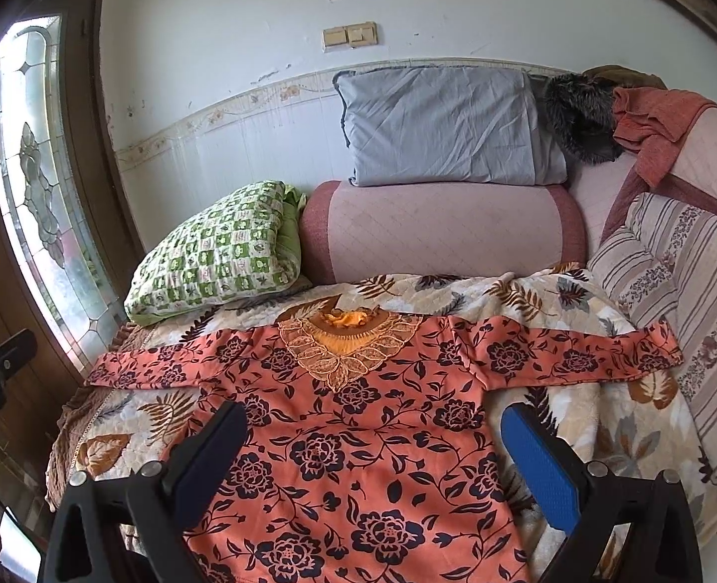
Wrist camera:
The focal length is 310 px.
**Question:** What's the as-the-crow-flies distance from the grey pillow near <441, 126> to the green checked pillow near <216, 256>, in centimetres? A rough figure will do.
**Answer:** 68 centimetres.

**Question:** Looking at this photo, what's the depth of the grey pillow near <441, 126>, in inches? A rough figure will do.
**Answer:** 29 inches.

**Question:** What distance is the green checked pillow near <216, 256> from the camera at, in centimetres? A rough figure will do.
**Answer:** 70 centimetres.

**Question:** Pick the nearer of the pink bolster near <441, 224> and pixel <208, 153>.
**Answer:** The pink bolster near <441, 224>.

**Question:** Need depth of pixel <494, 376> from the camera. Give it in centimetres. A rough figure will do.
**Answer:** 43 centimetres.

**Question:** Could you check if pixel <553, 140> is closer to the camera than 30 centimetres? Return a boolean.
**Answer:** False

